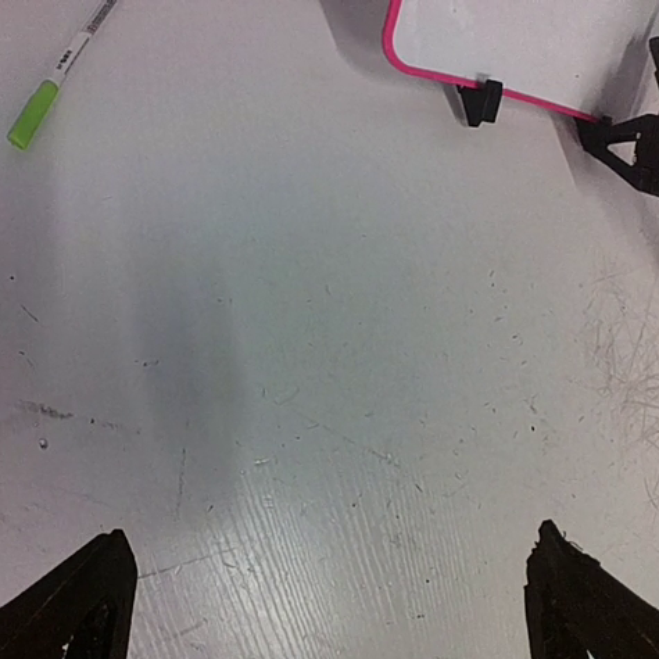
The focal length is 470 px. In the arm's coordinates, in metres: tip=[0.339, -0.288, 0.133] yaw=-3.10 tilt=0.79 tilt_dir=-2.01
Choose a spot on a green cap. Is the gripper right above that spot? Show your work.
Green cap: at (40, 103)
Where the gripper would land: (216, 494)
Gap right in the picture ≈ -0.116 m
Gap up in the picture ≈ 0.191 m
Picture right, in the arm's axes = (cos(yaw), sin(yaw)) = (cos(-3.10), sin(-3.10)) = (-0.999, -0.042)
Picture up, in the arm's axes = (-sin(yaw), cos(yaw)) = (0.042, -0.999)
Move = gap right * picture right + gap up * picture up = -0.116 * (-0.999, -0.042) + 0.191 * (0.042, -0.999) = (0.124, -0.186) m
Goal = tip + move = (0.339, -0.288) + (0.124, -0.186) = (0.463, -0.474) m
Length of the move = sqrt(0.124^2 + (-0.186)^2) = 0.224 m
Lined up (within 0.02 m)? 0.224 >= 0.02, so no
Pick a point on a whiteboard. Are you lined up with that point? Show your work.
Whiteboard: at (570, 58)
Where the gripper would land: (216, 494)
Gap right in the picture ≈ 0.233 m
Gap up in the picture ≈ 0.308 m
Picture right, in the arm's axes = (cos(yaw), sin(yaw)) = (cos(-3.10), sin(-3.10)) = (-0.999, -0.042)
Picture up, in the arm's axes = (-sin(yaw), cos(yaw)) = (0.042, -0.999)
Move = gap right * picture right + gap up * picture up = 0.233 * (-0.999, -0.042) + 0.308 * (0.042, -0.999) = (-0.220, -0.317) m
Goal = tip + move = (0.339, -0.288) + (-0.220, -0.317) = (0.119, -0.605) m
Length of the move = sqrt((-0.220)^2 + (-0.317)^2) = 0.386 m
Lined up (within 0.02 m)? 0.386 >= 0.02, so no
